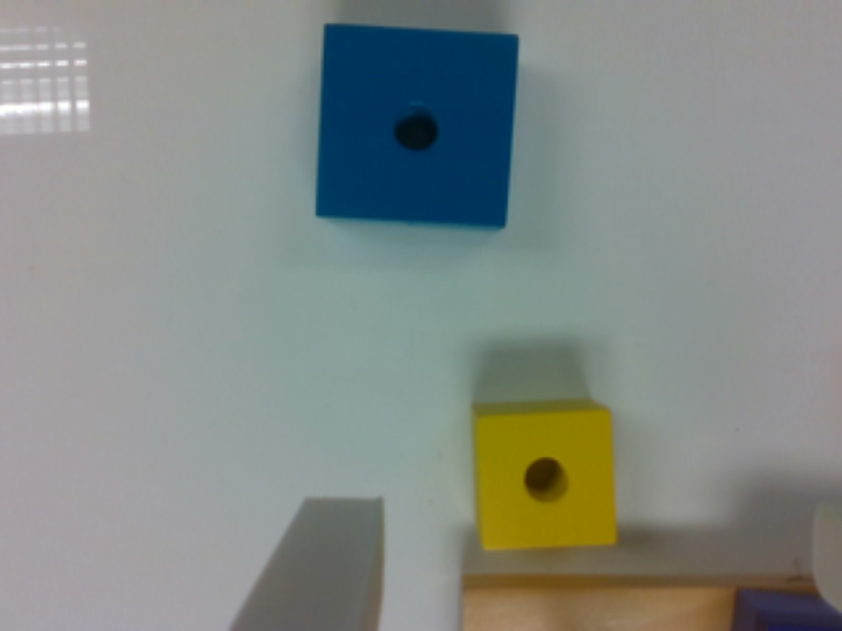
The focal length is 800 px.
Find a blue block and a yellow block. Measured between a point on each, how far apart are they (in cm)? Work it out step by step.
Blue block: at (417, 101), depth: about 28.1 cm
Yellow block: at (543, 453), depth: about 28.7 cm
Difference across the image: about 13.2 cm
Depth difference = 28.7 - 28.1 = 0.6 cm
Total distance = sqrt(difference across the image^2 + depth difference^2) = sqrt(13.2^2 + 0.6^2) = 13.2 cm
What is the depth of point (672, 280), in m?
0.314
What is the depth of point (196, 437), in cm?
31.4
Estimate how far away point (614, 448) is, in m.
0.316
